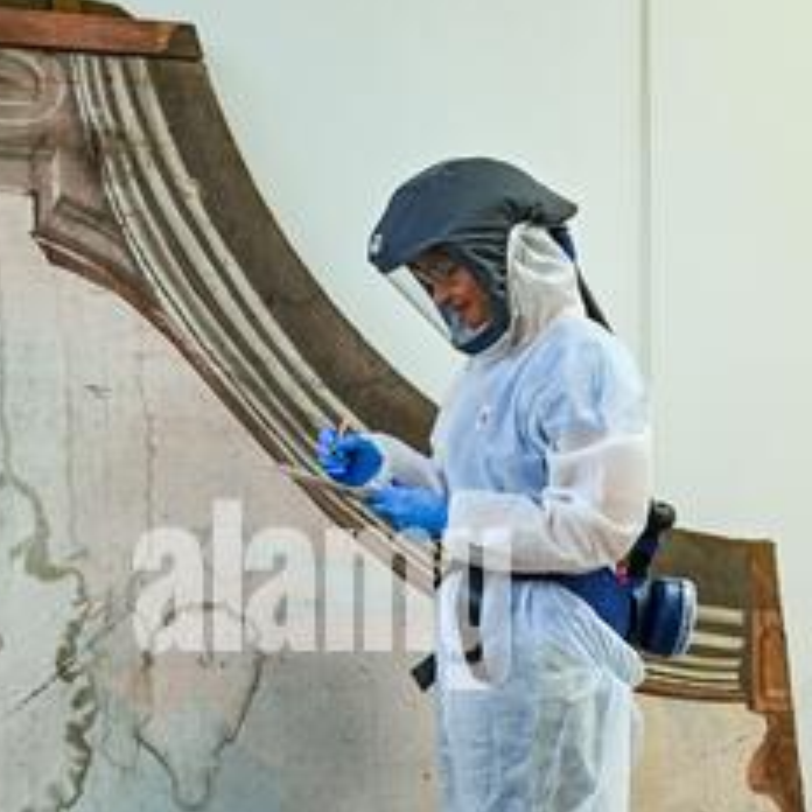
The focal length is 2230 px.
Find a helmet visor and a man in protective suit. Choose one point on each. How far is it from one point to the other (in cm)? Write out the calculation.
Helmet visor: pixel (446, 299), depth ≈ 366.9 cm
Man in protective suit: pixel (530, 572), depth ≈ 364.3 cm
Gap across the image ≈ 47.0 cm
Depth gap = 366.9 − 364.3 = 2.6 cm
Straight-line distance = √(gap across the image² + depth gap²) = √(47.0² + 2.6²) = 47.1 cm
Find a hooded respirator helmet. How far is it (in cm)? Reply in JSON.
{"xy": [467, 236], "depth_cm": 365.6}
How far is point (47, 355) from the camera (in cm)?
381.4
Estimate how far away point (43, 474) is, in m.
3.808
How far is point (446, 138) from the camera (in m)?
3.979
